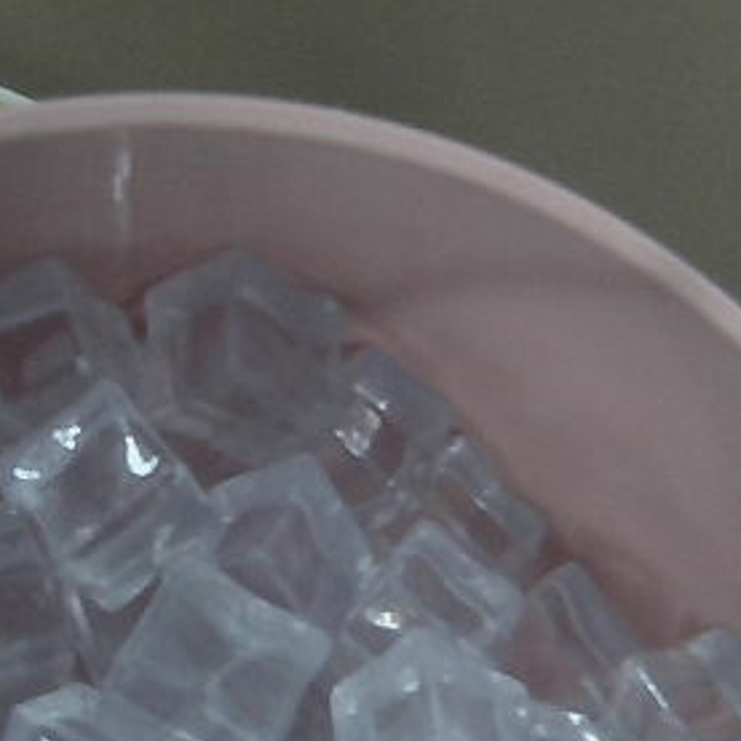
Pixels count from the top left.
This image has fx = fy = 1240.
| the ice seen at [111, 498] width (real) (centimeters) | 2.2 |
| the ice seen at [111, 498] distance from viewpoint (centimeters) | 17.4 |
